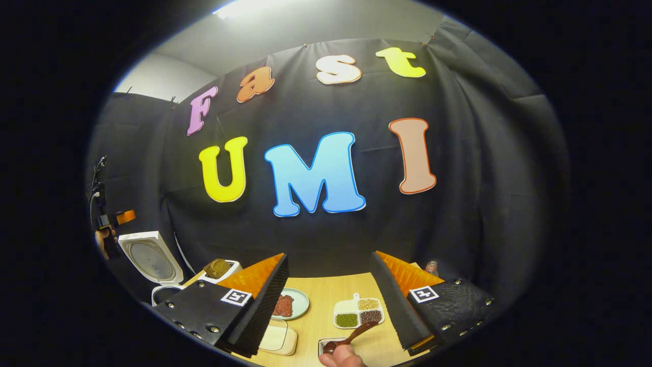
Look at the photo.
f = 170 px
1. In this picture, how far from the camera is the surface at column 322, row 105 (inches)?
21.1
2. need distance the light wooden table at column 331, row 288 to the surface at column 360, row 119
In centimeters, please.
70.8
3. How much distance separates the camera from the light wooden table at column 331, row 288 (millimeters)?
514
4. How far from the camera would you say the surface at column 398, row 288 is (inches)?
2.9
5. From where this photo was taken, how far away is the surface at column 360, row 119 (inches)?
20.3
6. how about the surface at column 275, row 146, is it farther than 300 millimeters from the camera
yes
